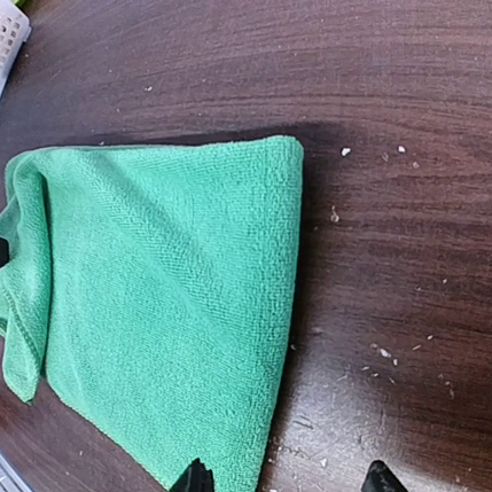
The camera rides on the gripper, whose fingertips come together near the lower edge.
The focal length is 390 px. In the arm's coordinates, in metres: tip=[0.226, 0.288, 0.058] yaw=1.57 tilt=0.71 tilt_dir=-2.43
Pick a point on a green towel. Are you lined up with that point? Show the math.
Green towel: at (142, 293)
Where the gripper would land if lowered straight down: (351, 431)
Gap right in the picture ≈ -0.089 m
Gap up in the picture ≈ 0.054 m
Picture right, in the arm's axes = (cos(yaw), sin(yaw)) = (cos(1.57), sin(1.57)) = (0.001, 1.000)
Picture up, in the arm's axes = (-sin(yaw), cos(yaw)) = (-1.000, 0.001)
Move = gap right · picture right + gap up · picture up = -0.089 · (0.001, 1.000) + 0.054 · (-1.000, 0.001) = (-0.054, -0.089) m
Goal = tip + move = (0.226, 0.288) + (-0.054, -0.089) = (0.172, 0.199) m
Distance to move = √((-0.054)² + (-0.089)²) = 0.104 m
Lined up (within 0.02 m)? 0.104 ≥ 0.02, so no
